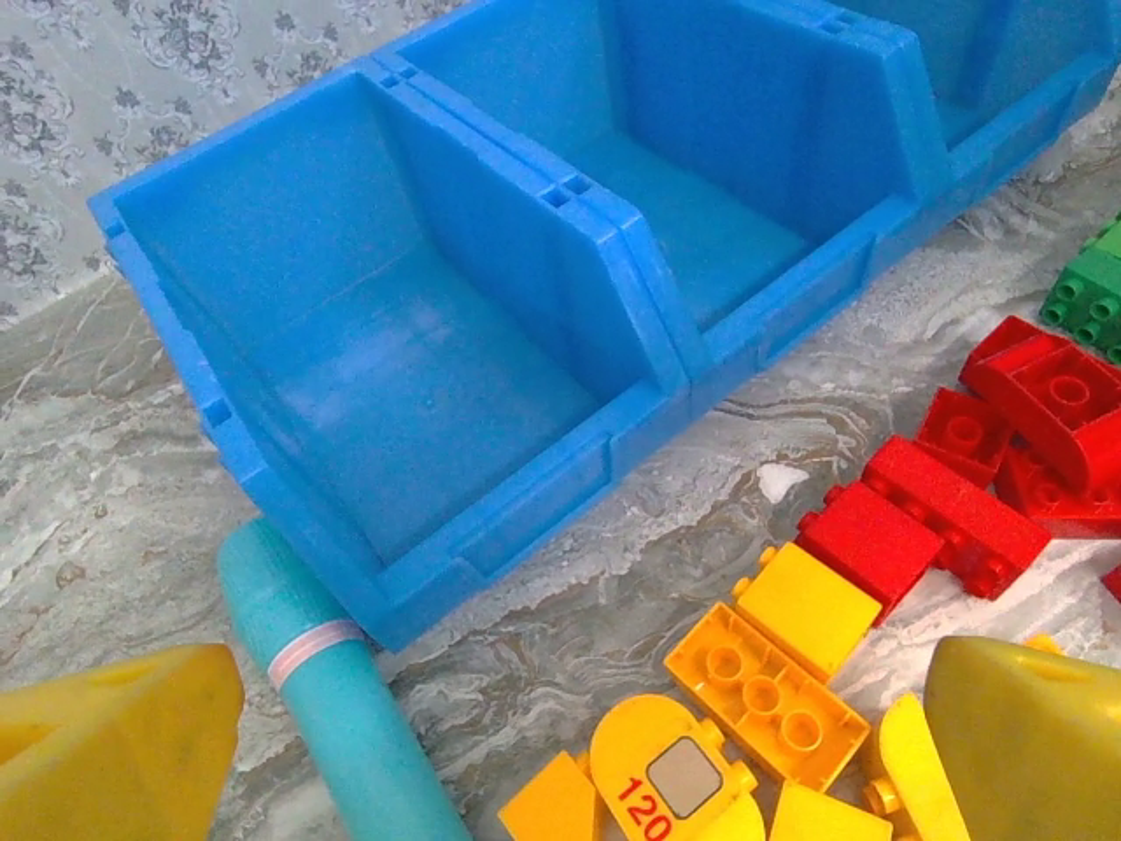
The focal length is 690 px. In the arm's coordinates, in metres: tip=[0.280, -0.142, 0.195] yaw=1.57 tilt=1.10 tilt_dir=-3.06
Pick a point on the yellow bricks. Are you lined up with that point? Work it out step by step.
Yellow bricks: at (764, 685)
Where the gripper would land if it went straight down: (657, 823)
Error right in the image ~ 0.039 m
Error up in the image ~ 0.044 m
Image right, in the arm's axes = (cos(yaw), sin(yaw)) = (cos(1.57), sin(1.57)) = (0.001, 1.000)
Image up, in the arm's axes = (-sin(yaw), cos(yaw)) = (-1.000, 0.001)
Move = error right * image right + error up * image up = 0.039 * (0.001, 1.000) + 0.044 * (-1.000, 0.001) = (-0.044, 0.039) m
New position = tip + move = (0.280, -0.142) + (-0.044, 0.039) = (0.236, -0.103) m
Distance to move = sqrt((-0.044)**2 + 0.039**2) = 0.059 m
Lined up (within 0.02 m)? 0.059 >= 0.02, so no
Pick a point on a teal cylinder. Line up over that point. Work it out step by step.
Teal cylinder: at (326, 705)
Where the gripper would land if it went straight down: (657, 823)
Error right in the image ~ -0.113 m
Error up in the image ~ 0.037 m
Image right, in the arm's axes = (cos(yaw), sin(yaw)) = (cos(1.57), sin(1.57)) = (0.001, 1.000)
Image up, in the arm's axes = (-sin(yaw), cos(yaw)) = (-1.000, 0.001)
Move = error right * image right + error up * image up = -0.113 * (0.001, 1.000) + 0.037 * (-1.000, 0.001) = (-0.037, -0.113) m
New position = tip + move = (0.280, -0.142) + (-0.037, -0.113) = (0.243, -0.255) m
Distance to move = sqrt((-0.037)**2 + (-0.113)**2) = 0.119 m
Already lined up (within 0.02 m)? 0.119 >= 0.02, so no
